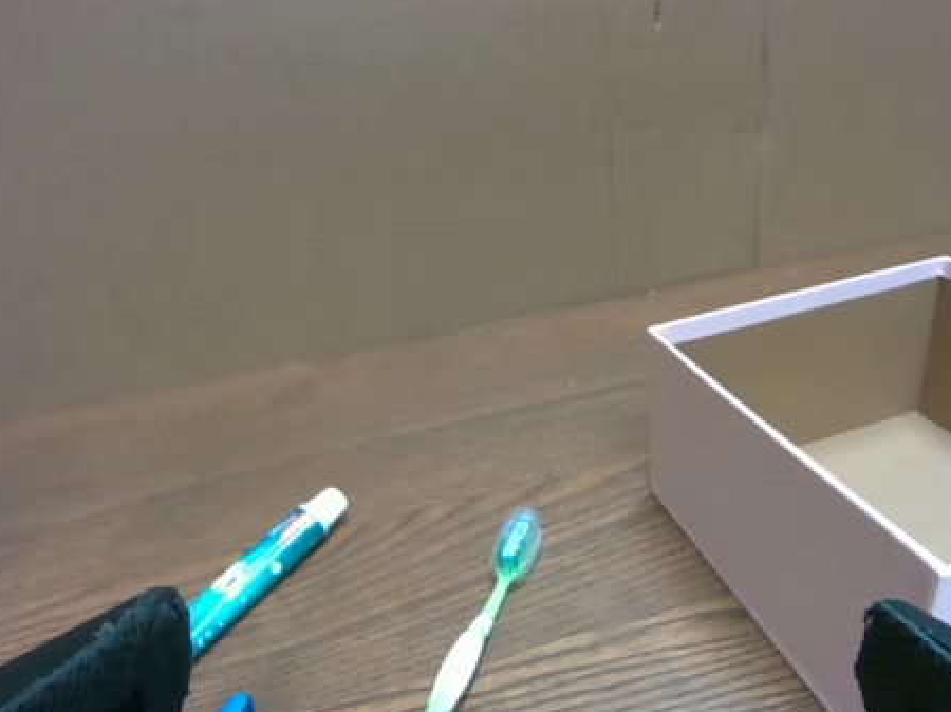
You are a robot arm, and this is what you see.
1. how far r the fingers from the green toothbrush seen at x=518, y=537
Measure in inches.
9.9 in.
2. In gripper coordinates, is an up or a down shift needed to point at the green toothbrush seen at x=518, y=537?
Down.
